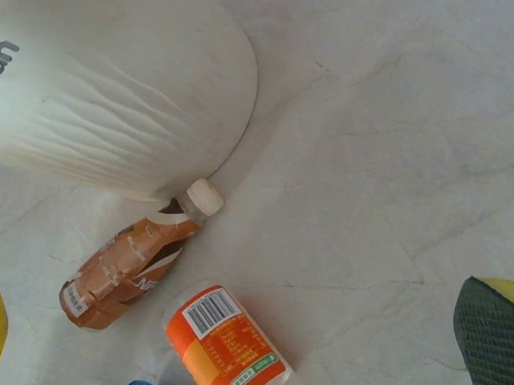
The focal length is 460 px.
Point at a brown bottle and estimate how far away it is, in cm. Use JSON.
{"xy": [116, 276], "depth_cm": 38.0}
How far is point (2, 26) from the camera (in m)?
0.225
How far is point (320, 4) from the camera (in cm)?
43.6
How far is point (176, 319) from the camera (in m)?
0.321
